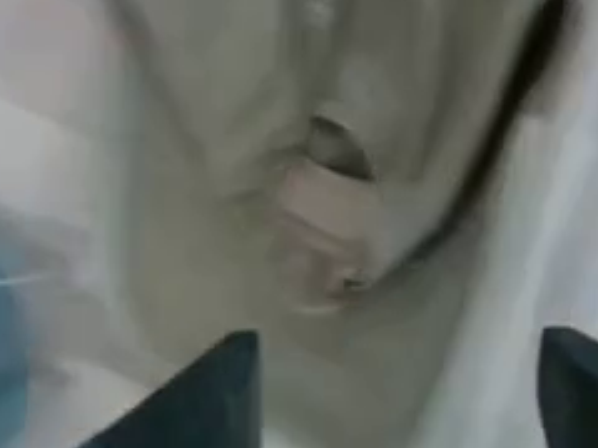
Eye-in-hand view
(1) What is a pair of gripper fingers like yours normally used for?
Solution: Grasping and holding objects.
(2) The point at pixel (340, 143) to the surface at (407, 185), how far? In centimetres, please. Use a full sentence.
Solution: In the real scene, the point at pixel (340, 143) and the surface at (407, 185) are separated by 2.9 cm, point to point.
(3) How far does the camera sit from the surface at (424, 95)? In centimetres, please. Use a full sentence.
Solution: Along the camera's viewing axis, the surface at (424, 95) is 28.0 cm out.
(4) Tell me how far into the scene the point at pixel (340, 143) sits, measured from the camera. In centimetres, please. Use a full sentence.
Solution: In this image, the depth of the point at pixel (340, 143) is roughly 29.3 cm.
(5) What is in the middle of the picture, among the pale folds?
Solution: It is a blurry, pinkish thing with a dark grey patch at its top.
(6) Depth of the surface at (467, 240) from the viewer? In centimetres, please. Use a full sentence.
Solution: By my estimate, the surface at (467, 240) is 29.3 cm from the camera.
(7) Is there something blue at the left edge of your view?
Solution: Yes, there is.
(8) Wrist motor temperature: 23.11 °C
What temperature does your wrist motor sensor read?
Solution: 23.11 °C
